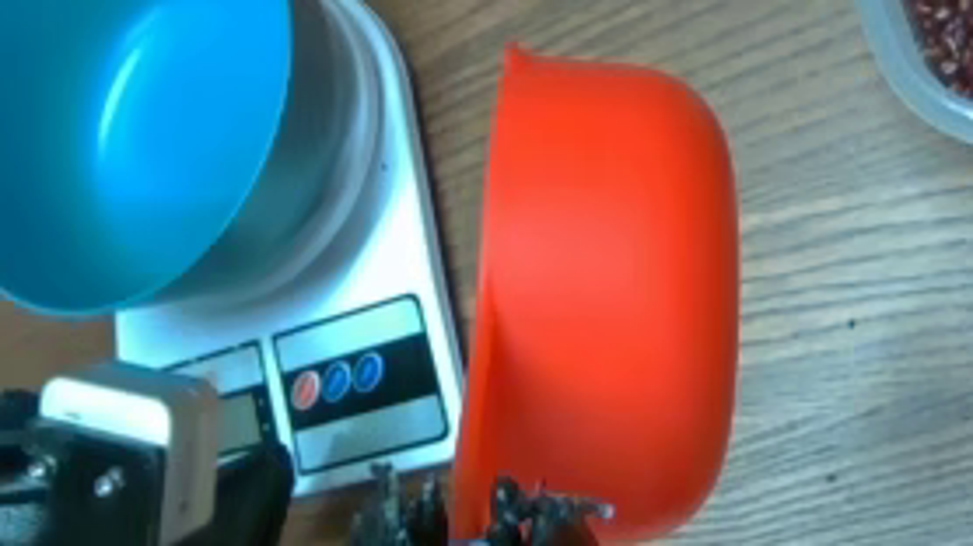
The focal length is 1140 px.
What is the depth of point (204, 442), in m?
0.304
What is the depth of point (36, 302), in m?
0.408
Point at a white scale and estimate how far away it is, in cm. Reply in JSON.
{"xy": [320, 344], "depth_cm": 44.5}
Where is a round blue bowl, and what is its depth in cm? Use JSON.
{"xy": [141, 99], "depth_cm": 48.7}
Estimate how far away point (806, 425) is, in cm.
38.2
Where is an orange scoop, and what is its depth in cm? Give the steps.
Pixel: (600, 390)
Edges: (480, 293), (738, 322)
Span in the image = sqrt((738 - 480)**2 + (322 - 293)**2) = 260 px
Real span ~ 2.8 cm
Depth = focal length * real span / span in the image = 1140 * 2.8 / 260 = 12.3 cm
